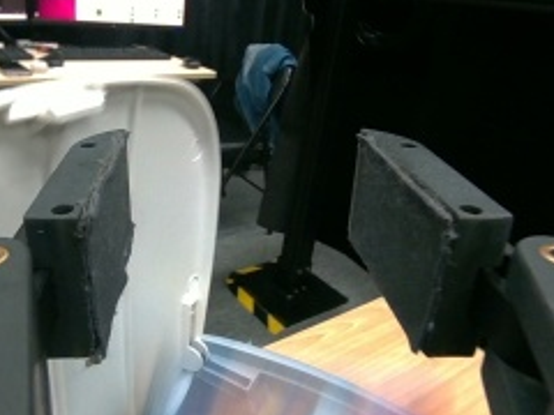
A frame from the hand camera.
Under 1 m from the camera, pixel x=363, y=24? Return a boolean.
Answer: false
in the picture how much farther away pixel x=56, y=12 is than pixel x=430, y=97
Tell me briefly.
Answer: About 0.25 m.
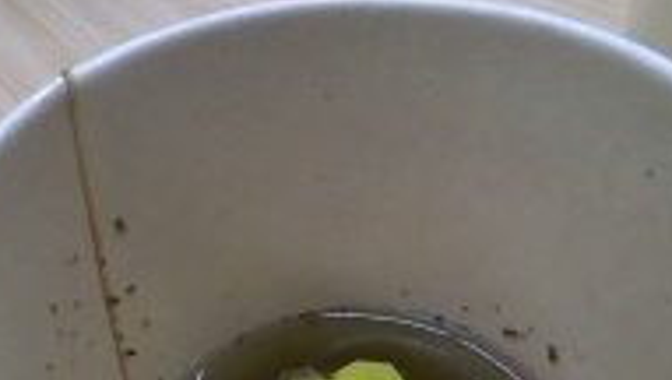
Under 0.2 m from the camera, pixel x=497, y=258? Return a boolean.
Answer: true
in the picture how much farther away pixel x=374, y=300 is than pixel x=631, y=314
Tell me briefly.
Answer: About 0.04 m.
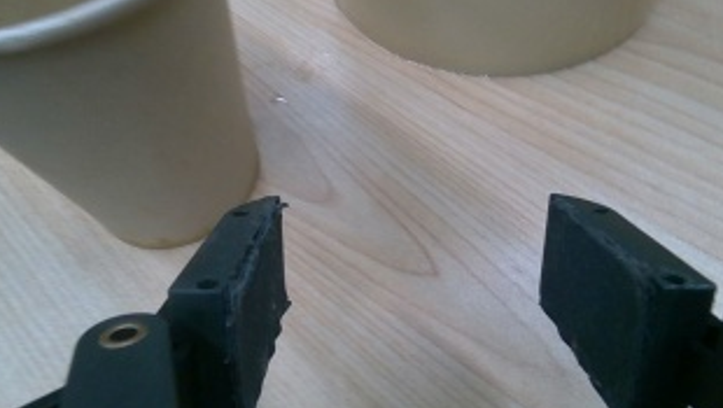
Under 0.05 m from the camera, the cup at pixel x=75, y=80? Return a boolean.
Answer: false
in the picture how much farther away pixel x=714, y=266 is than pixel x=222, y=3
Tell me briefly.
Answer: About 0.03 m.
